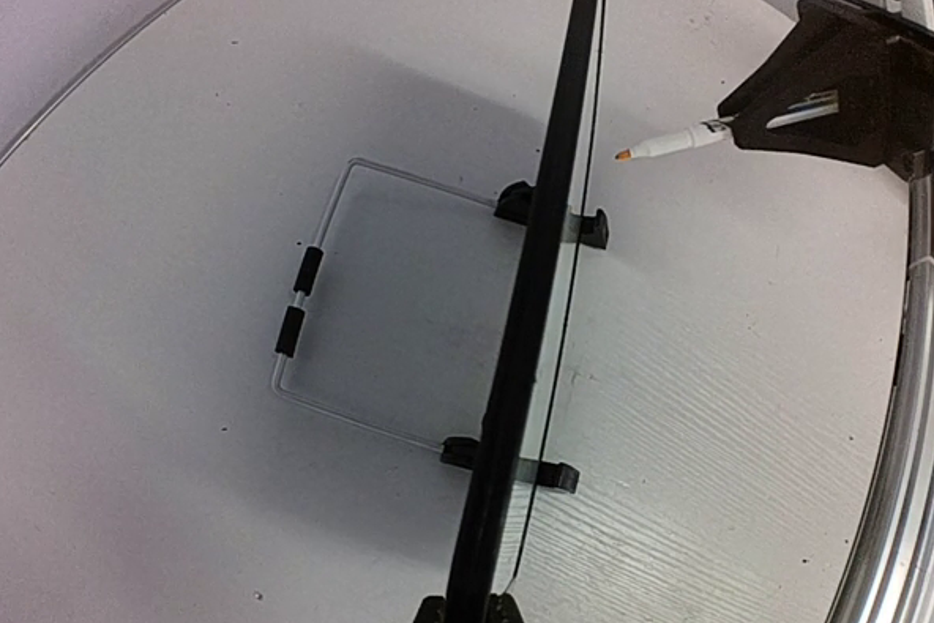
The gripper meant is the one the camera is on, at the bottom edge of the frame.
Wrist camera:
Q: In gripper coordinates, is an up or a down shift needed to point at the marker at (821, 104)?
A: up
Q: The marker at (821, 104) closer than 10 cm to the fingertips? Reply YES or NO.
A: NO
